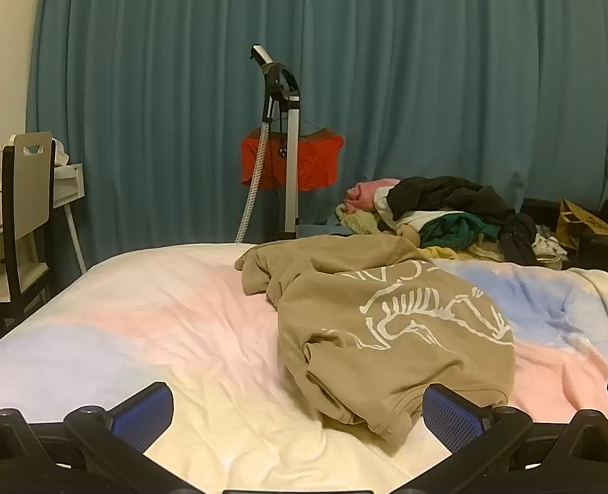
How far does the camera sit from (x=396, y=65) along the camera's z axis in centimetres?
144.2

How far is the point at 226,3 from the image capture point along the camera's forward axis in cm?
136.1

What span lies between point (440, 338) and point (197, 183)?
52.71 inches

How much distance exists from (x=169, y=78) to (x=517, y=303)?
1492 millimetres

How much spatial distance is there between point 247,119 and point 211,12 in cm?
50.6

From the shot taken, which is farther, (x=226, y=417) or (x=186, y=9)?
(x=186, y=9)

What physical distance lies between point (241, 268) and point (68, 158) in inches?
53.80

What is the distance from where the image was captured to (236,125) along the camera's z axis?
150.0 cm

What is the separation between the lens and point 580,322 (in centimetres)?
45.5

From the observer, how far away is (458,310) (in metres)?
0.471

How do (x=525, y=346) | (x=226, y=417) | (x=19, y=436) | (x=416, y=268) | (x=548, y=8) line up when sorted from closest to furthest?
(x=19, y=436)
(x=226, y=417)
(x=525, y=346)
(x=416, y=268)
(x=548, y=8)

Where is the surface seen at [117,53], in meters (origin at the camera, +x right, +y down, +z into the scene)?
(-0.787, -0.859, 1.412)

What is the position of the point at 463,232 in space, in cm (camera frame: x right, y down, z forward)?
(51.2, -5.7, 120.0)

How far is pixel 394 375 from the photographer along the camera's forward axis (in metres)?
0.353

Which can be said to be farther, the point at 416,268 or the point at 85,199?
the point at 85,199

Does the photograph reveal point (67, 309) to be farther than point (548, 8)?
No

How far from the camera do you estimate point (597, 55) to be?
4.160 feet

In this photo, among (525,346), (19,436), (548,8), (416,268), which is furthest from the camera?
(548,8)

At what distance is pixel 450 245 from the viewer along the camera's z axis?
1192mm

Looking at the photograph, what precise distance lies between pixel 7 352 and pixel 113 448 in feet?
1.414

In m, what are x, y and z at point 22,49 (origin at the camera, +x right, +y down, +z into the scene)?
(-1.326, -1.006, 1.350)

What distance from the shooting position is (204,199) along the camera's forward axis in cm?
157.8
